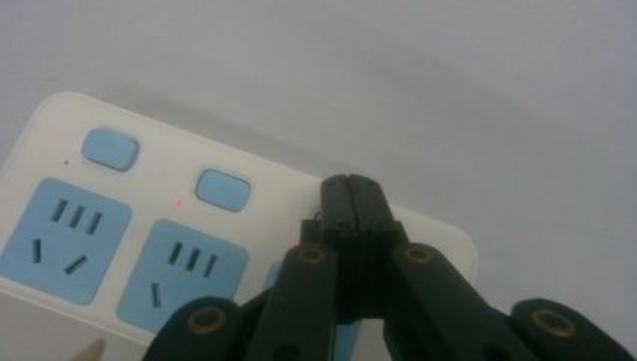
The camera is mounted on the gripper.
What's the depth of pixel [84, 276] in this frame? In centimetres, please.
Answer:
It's 10.6 centimetres away.
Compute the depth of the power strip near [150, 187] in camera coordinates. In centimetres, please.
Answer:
Close to 11.2 centimetres.
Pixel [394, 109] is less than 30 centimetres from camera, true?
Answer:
yep
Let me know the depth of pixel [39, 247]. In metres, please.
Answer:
Approximately 0.107 metres.
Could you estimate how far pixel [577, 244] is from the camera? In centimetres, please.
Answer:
Depth: 14.6 centimetres.
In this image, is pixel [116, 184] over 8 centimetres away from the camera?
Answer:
yep
